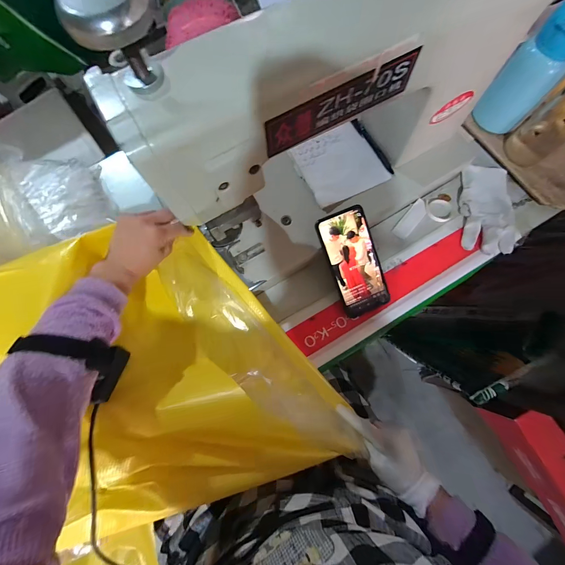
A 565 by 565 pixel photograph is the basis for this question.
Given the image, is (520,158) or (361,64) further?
(520,158)

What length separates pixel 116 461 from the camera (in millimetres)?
329

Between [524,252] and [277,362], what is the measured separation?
0.931 meters

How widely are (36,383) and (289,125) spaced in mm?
328

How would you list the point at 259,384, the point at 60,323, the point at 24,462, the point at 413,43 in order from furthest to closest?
the point at 259,384, the point at 60,323, the point at 413,43, the point at 24,462

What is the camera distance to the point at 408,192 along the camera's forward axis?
0.476 metres

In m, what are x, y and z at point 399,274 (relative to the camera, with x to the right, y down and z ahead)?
(0.201, -0.014, 0.469)

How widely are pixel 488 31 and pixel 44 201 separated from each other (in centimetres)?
67.0

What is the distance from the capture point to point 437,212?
19.27 inches

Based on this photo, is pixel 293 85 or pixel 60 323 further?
pixel 60 323

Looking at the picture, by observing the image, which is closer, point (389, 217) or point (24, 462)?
point (24, 462)

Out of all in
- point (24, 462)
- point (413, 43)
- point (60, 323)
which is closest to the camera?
point (24, 462)

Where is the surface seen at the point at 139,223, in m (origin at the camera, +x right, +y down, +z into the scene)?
(-0.188, -0.077, 0.359)

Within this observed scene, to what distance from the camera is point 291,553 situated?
0.306m

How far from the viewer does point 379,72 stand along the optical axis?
24.9 cm

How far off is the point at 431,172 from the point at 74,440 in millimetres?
606

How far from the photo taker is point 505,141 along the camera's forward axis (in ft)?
1.627

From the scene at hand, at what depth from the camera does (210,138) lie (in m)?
0.220

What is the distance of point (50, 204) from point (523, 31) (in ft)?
2.314

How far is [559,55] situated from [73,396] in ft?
2.419

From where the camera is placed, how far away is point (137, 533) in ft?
1.926

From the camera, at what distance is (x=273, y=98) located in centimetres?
21.7

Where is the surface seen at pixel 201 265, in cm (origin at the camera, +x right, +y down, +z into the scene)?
(-12.5, -2.6, 42.5)
